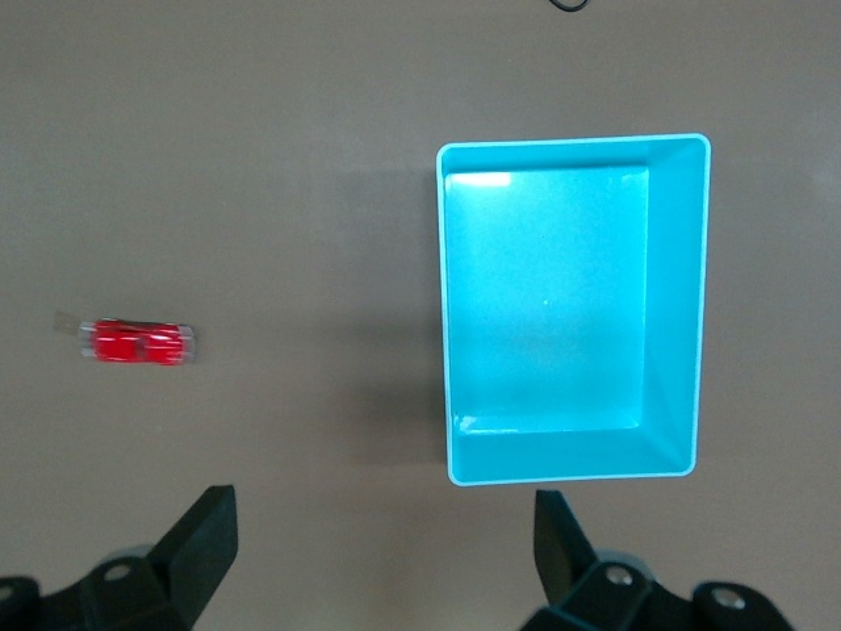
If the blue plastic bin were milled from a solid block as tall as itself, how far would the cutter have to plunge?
9.8 centimetres.
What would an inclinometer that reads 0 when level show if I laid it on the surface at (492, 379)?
0°.
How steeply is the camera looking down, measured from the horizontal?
81°.
